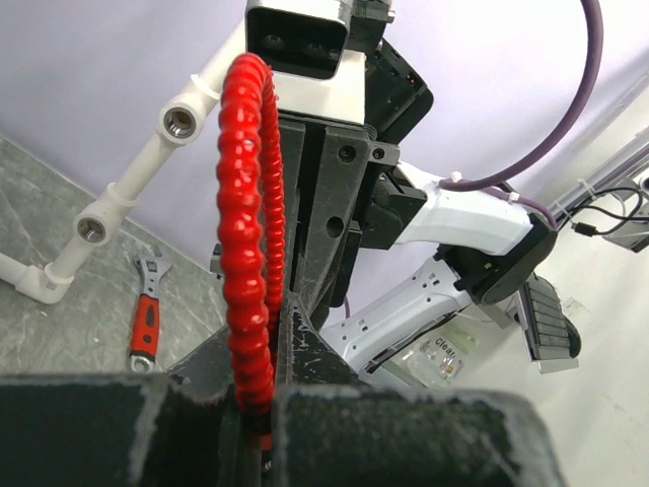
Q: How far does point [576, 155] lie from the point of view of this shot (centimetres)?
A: 85.1 centimetres or so.
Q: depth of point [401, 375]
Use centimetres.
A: 104.9 centimetres, roughly.
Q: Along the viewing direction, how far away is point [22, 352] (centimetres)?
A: Maybe 44.4 centimetres.
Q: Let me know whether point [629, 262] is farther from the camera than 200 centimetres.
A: No.
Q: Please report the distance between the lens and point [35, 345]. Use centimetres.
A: Maybe 45.9 centimetres.
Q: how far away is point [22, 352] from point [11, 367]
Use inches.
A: Approximately 0.9 inches.
